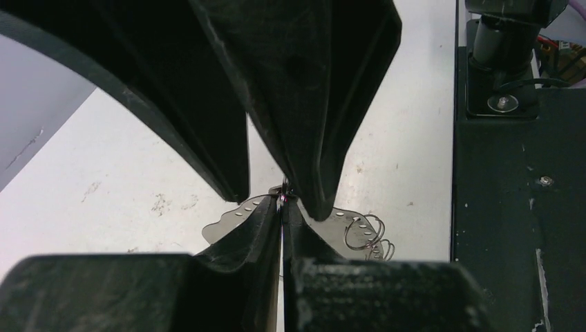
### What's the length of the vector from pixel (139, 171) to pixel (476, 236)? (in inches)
Estimated: 17.5 in.

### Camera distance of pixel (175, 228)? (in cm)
That's 37.1 cm.

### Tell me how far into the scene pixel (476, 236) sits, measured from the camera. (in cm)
Looks like 27.5 cm.

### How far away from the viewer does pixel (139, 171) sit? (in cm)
Somewhere near 45.3 cm.

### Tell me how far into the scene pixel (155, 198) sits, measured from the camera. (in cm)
41.1 cm.

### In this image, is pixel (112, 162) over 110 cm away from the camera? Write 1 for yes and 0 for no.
0

